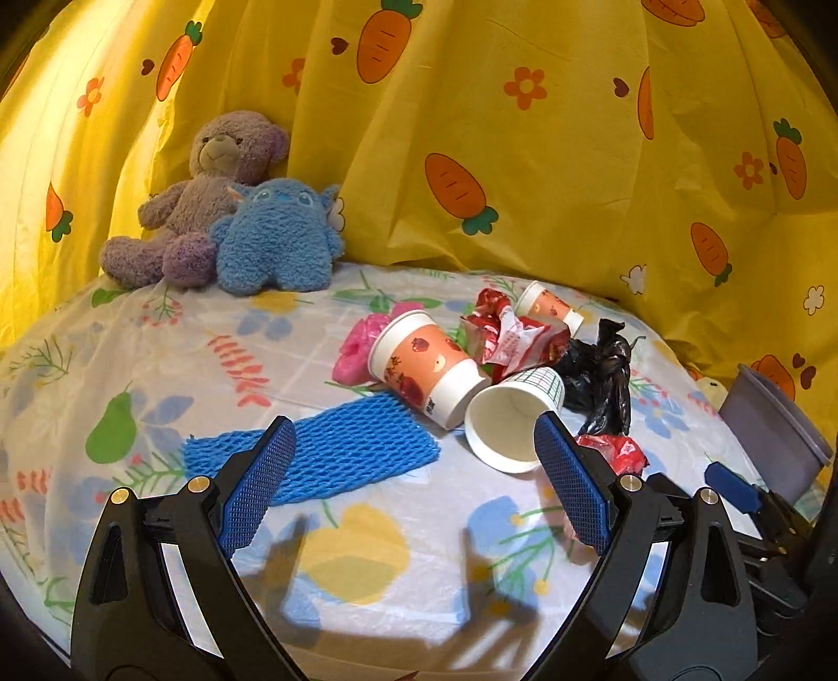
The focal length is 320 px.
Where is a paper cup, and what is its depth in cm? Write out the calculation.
Pixel: (414, 358)
Edge pixels: (383, 331), (470, 400)
Size in pixels = √((470 - 383)² + (400 - 331)²) = 111 px
Actual size ≈ 8.5 cm
Depth = focal length × actual size / size in pixels = 320 × 8.5 / 111 = 24.5 cm
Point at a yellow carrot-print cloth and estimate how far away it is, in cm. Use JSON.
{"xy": [644, 154], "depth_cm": 32.7}
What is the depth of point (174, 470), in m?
0.15
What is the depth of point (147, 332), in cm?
26.6
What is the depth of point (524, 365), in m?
0.23
